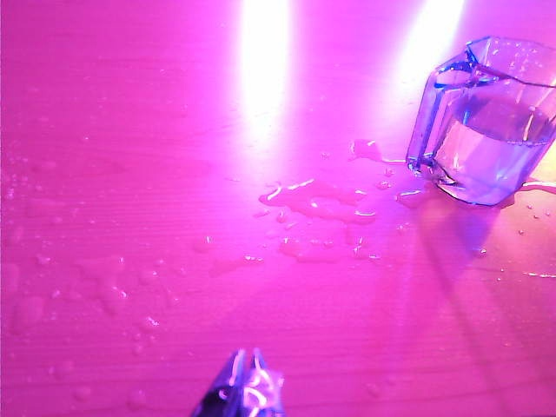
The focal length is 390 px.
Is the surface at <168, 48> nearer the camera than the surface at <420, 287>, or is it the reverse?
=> The surface at <420, 287>.
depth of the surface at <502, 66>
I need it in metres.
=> Approx. 0.288 metres.
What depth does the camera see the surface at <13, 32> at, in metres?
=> Approx. 0.490 metres.
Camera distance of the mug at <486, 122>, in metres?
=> Approx. 0.260 metres.
